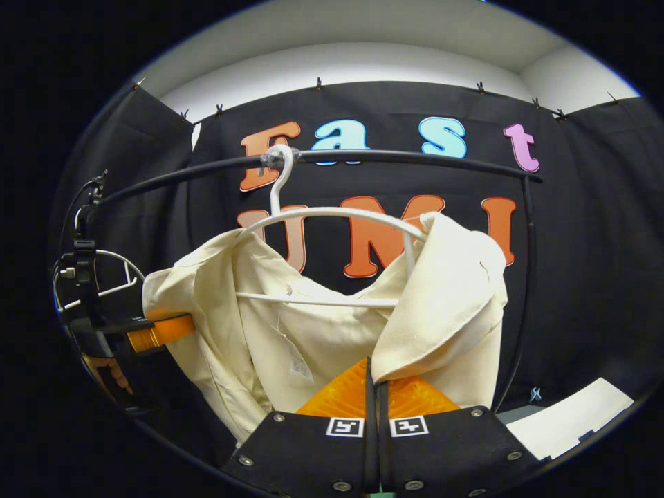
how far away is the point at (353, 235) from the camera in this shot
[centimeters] Somewhere near 82.1 cm.
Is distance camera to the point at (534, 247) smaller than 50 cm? Yes.
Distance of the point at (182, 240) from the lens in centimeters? The camera is 81.1 cm from the point at (182, 240).
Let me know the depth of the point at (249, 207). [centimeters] About 89.3 cm.
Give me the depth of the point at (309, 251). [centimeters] Roughly 87.5 cm.
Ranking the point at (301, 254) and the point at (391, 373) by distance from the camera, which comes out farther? The more distant is the point at (301, 254).
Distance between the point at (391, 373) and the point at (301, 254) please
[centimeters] About 79.6 cm apart.
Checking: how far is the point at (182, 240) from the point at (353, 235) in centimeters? That's roughly 74.4 cm.
